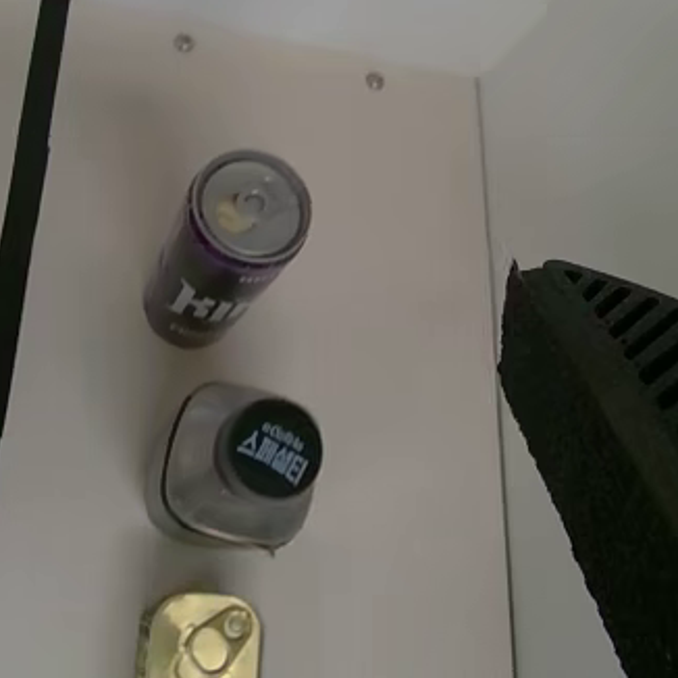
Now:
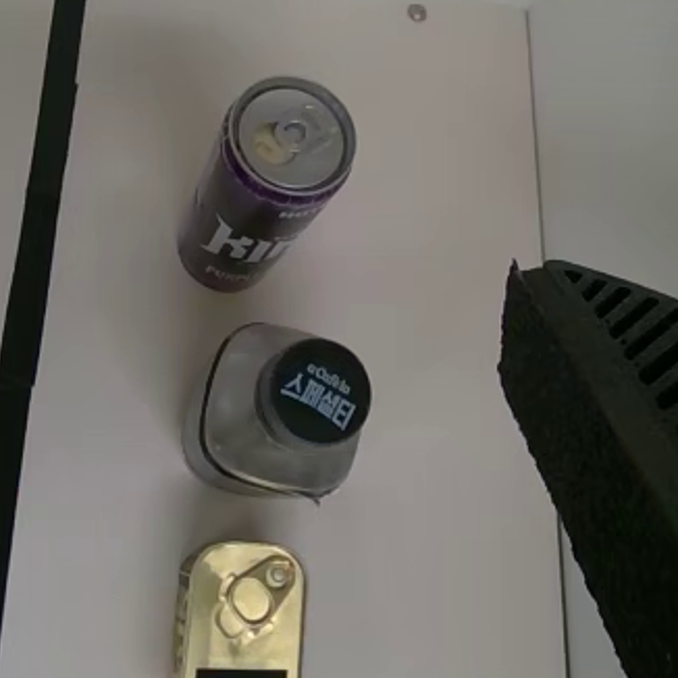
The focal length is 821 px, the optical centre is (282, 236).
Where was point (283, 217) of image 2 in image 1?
[243, 281]
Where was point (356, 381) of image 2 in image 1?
[309, 439]
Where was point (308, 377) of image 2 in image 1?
[263, 435]
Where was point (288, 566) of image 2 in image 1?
[245, 617]
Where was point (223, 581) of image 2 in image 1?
[182, 632]
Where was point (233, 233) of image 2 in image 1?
[197, 295]
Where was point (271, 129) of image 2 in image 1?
[232, 200]
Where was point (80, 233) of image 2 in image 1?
[49, 291]
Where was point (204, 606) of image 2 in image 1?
[164, 657]
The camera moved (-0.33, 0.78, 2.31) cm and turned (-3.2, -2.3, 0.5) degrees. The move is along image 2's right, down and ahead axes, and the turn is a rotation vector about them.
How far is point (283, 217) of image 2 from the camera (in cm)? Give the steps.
Same point in image 1: (243, 281)
Lens distortion: small
Corrected for the turn = (243, 281) rotated by (3.2, 2.3, -0.5) degrees = (276, 235)
Disparity in y = 235 - 217 = 18 px
Pixels from centre = 235 - 236 = -1 px
Depth = (focal length · move down - pixels from centre · move ahead) / disparity = (821 · 0.78 - (-1) · 2.31) / 18 = (640.38 - (-2.31)) / 18 = 642.69 / 18 = 35.7 cm
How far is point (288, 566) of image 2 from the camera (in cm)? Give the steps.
Same point in image 1: (245, 617)
Lens distortion: small
Corrected for the turn = (245, 617) rotated by (3.2, 2.3, -0.5) degrees = (282, 562)
Disparity in x = 282 - 288 = -6 px, too small to triangulate
Depth by eye ≈ 38.4 cm
